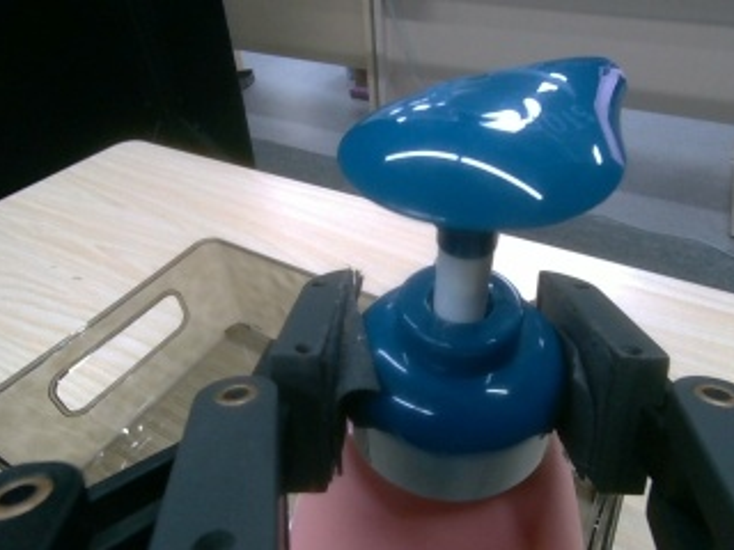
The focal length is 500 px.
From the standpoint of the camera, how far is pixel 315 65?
2.74 m

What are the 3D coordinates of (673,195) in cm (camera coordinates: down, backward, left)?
(-26.5, -159.6, -102.3)

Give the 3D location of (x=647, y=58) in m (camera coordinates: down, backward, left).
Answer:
(-0.566, -1.247, -0.733)

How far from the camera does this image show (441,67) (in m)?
1.55

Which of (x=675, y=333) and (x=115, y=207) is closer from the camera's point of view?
(x=675, y=333)

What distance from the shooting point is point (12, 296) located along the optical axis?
41.5 centimetres

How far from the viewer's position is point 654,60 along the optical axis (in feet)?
4.07

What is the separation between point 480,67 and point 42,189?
50.43 inches

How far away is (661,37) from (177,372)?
4.585ft

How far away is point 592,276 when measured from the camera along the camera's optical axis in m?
0.38

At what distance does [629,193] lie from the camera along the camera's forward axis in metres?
1.63

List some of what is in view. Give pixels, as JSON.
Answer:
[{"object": "bin", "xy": [86, 402]}]

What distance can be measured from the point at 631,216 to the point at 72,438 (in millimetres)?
1634

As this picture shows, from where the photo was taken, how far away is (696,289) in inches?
13.99

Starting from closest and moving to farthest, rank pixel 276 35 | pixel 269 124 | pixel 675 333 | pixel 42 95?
pixel 675 333 < pixel 42 95 < pixel 276 35 < pixel 269 124

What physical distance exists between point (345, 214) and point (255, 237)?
8.4 cm

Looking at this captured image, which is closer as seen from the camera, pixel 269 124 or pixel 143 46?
pixel 143 46

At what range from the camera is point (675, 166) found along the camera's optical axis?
67.87 inches
